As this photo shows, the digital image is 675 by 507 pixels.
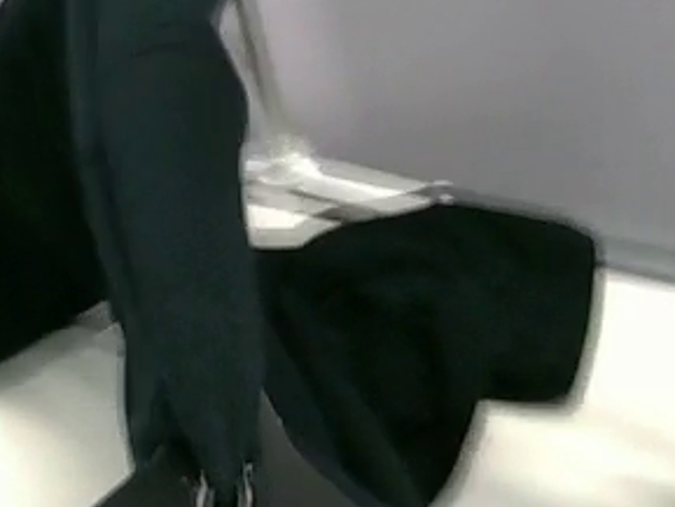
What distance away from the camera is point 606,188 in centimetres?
73.2

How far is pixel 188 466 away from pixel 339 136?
760 mm

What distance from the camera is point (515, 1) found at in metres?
0.696

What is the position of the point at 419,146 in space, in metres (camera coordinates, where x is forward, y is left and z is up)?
(0.806, -0.068, 0.094)

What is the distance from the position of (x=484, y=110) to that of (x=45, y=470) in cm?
44.0

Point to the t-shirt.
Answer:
(185, 167)

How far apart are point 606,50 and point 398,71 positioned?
0.569 feet

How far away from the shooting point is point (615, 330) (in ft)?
1.988

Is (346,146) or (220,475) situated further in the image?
(346,146)

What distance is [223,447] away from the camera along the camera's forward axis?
11.0 centimetres

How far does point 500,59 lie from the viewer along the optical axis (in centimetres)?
72.6

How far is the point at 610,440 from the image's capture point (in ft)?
1.716

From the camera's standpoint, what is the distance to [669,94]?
2.208 feet

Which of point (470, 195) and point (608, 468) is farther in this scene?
point (470, 195)

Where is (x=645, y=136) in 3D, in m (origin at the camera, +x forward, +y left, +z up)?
(0.696, -0.222, 0.085)

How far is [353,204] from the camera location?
785 millimetres

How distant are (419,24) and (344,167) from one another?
0.518 feet
